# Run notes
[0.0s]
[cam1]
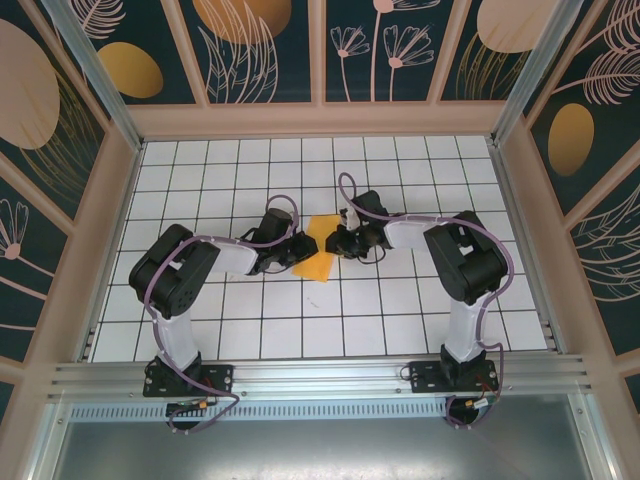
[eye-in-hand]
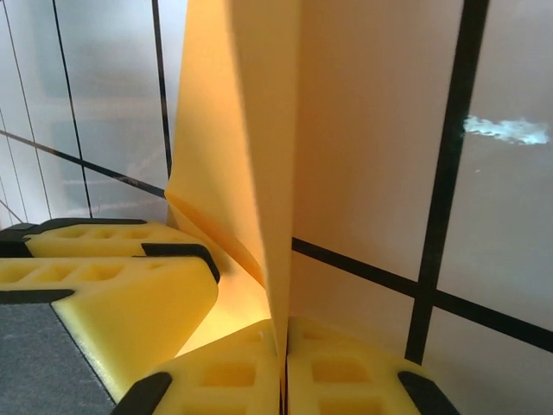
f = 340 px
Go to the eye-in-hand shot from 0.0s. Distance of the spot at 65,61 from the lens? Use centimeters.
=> 18.1 centimeters.
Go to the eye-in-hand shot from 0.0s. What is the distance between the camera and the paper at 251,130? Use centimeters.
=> 9.3 centimeters.
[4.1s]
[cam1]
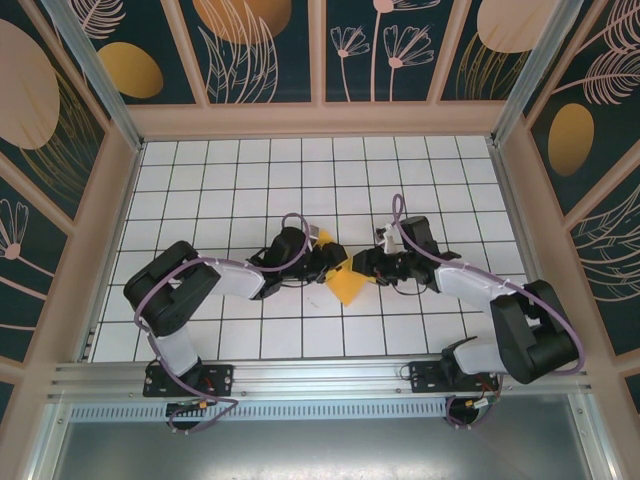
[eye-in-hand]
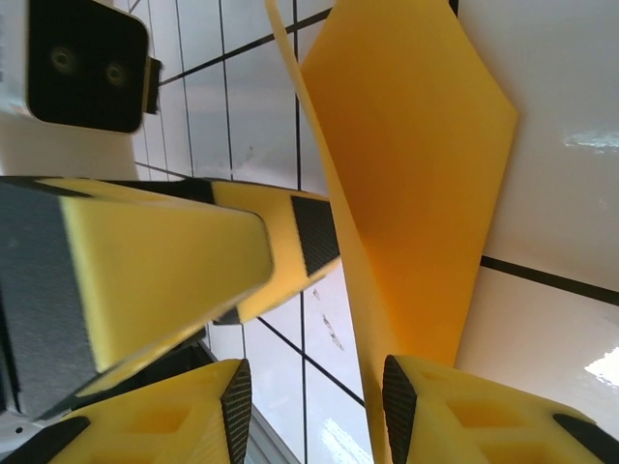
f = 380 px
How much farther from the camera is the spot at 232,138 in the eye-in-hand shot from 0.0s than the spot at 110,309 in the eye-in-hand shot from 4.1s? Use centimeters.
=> 2.5 centimeters.
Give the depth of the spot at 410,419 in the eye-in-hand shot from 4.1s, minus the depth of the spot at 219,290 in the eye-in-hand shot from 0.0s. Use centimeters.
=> -5.4 centimeters.
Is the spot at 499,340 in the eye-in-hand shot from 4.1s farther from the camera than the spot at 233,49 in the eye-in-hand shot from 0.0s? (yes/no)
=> Yes.
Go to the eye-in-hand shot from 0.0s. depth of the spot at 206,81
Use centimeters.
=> 10.0 centimeters.
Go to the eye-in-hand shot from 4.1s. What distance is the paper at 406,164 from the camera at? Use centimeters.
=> 15.3 centimeters.
